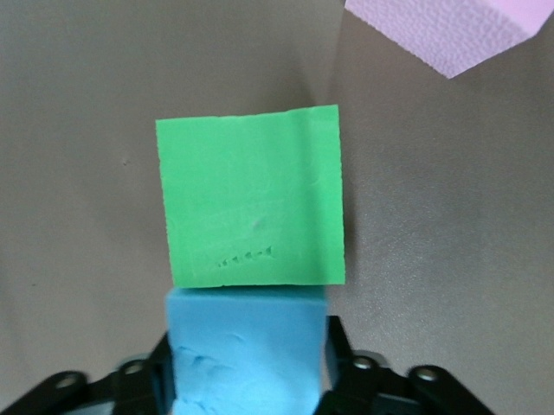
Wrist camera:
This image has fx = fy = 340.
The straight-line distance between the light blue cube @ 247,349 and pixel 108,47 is 6.3 inches.
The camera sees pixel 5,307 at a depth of 7.6 inches.
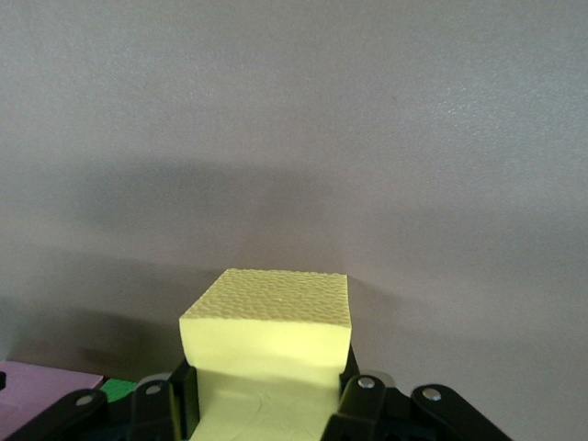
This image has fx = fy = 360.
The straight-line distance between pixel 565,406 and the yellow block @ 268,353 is 6.3 inches.
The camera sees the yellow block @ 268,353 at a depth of 4.8 inches.
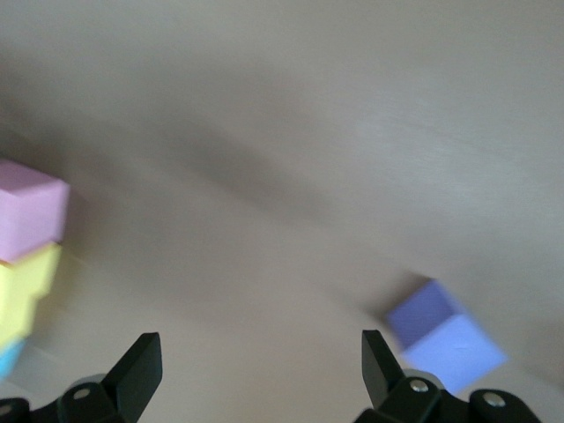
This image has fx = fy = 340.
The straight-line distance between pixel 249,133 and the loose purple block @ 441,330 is 9.1 inches.
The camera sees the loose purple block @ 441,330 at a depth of 10.8 inches.
